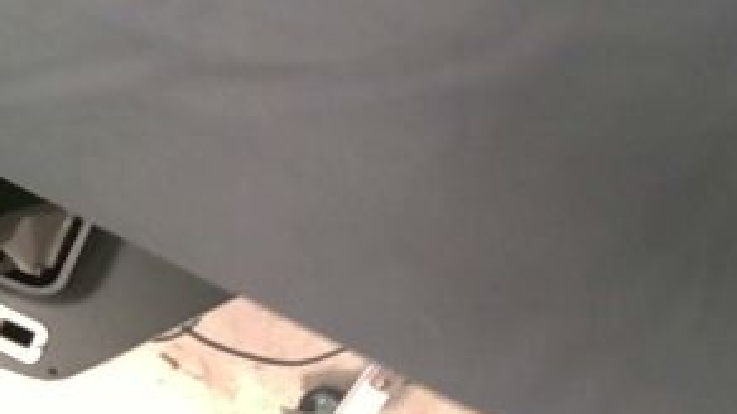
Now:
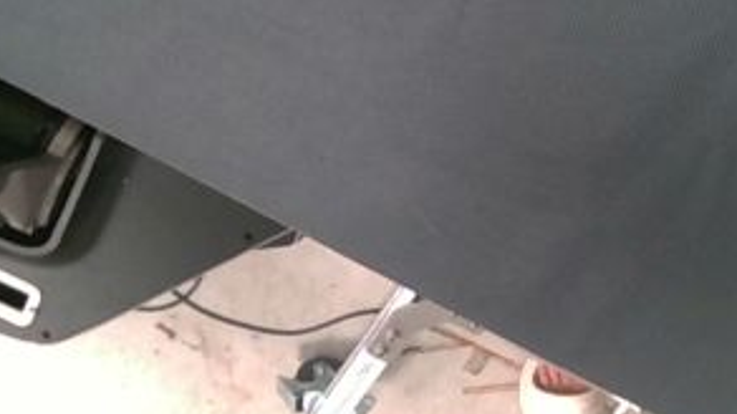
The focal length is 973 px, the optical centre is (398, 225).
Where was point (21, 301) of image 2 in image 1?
[28, 338]
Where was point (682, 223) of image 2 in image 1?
[670, 326]
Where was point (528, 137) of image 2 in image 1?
[524, 248]
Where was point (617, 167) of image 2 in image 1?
[608, 275]
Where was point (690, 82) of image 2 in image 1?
[676, 199]
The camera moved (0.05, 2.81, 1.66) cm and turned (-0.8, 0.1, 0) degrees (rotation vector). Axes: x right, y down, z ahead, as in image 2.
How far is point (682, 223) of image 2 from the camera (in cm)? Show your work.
In image 1: (670, 326)
Lens distortion: small
Corrected for the turn = (670, 326) rotated by (0.8, -0.1, 0) degrees = (668, 312)
Shift in y = 312 − 223 = 89 px
Pixels from centre = 312 − 225 = 87 px
Depth = (focal length × move down − pixels from centre × move ahead) / shift = (973 × 2.81 − 87 × 1.66) / 89 = (2734.13 − 144.42) / 89 = 2589.71 / 89 = 29.1 cm
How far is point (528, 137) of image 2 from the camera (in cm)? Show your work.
In image 1: (524, 248)
Lens distortion: small
Corrected for the turn = (524, 248) rotated by (0.8, -0.1, 0) degrees = (522, 234)
Shift in y = 234 − 137 = 97 px
Pixels from centre = 234 − 225 = 9 px
Depth = (focal length × move down − pixels from centre × move ahead) / shift = (973 × 2.81 − 9 × 1.66) / 97 = (2734.13 − 14.94) / 97 = 2719.19 / 97 = 28.0 cm
